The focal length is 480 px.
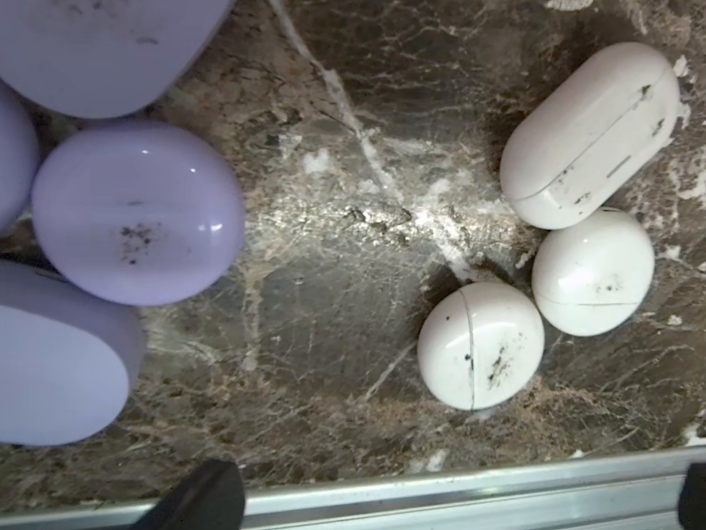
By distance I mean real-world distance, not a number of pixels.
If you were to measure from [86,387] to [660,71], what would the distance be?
0.19 meters

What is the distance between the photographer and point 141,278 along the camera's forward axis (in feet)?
0.47

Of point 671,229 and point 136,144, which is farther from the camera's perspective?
point 671,229

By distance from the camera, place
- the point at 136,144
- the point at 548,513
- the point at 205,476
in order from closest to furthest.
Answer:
the point at 205,476, the point at 136,144, the point at 548,513

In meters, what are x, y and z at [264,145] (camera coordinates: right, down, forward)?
(-0.025, -0.034, 0.150)

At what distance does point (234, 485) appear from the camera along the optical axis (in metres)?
0.10

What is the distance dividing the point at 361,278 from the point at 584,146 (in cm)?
8.7

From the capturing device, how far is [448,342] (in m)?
0.17

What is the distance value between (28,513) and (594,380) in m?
0.23

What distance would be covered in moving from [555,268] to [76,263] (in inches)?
5.62

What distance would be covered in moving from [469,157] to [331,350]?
0.276 feet

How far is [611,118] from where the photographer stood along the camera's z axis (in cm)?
12.9

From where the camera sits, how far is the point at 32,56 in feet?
0.37

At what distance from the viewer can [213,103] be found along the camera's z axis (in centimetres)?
14.4

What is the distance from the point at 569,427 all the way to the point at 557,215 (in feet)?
0.42

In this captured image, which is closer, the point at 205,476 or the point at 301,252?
the point at 205,476

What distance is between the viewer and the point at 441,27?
5.40 inches

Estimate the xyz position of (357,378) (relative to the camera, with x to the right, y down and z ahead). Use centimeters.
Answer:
(0.4, 4.0, 19.5)

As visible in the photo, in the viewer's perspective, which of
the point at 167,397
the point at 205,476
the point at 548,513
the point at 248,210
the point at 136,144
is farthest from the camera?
the point at 548,513

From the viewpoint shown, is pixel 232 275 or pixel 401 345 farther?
pixel 401 345

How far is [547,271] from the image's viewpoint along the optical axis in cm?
16.5

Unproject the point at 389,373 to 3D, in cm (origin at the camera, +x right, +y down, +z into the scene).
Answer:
(1.6, 4.0, 19.6)

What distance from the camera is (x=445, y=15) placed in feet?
0.44
